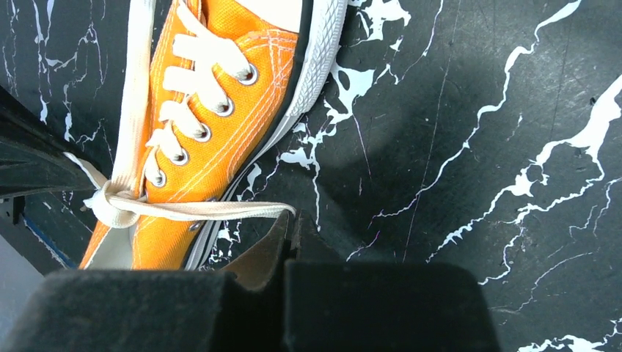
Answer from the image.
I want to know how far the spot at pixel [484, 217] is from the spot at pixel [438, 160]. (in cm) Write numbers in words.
three centimetres
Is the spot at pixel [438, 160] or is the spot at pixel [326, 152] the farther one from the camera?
the spot at pixel [326, 152]
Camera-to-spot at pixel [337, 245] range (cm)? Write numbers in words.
eighteen centimetres
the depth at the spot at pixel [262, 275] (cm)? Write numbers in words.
seven centimetres
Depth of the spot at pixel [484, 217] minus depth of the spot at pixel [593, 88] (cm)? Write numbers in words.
three centimetres
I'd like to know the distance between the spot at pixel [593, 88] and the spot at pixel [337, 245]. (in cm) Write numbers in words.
thirteen centimetres
